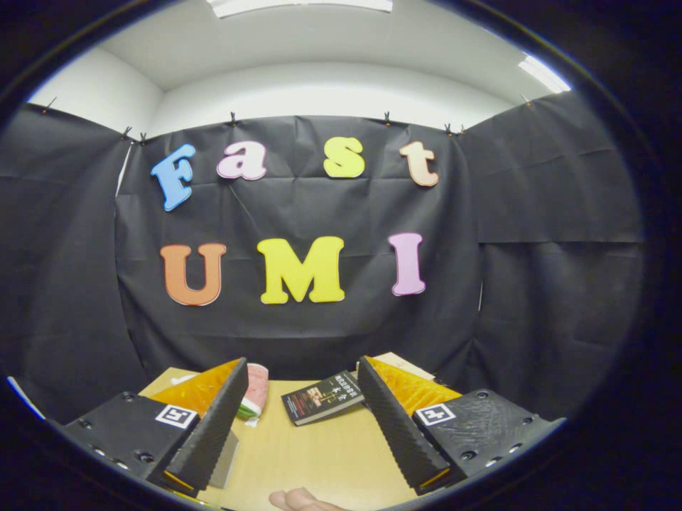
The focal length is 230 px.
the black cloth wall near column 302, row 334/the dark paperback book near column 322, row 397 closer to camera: dark paperback book
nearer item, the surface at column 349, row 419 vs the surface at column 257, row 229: surface at column 349, row 419
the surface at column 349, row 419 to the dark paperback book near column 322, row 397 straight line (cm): 13.2
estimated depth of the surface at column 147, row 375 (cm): 73.3
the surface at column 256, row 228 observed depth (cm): 89.8
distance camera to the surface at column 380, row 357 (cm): 81.2
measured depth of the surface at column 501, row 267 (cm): 93.6
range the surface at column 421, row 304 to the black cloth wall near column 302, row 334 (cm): 56.5
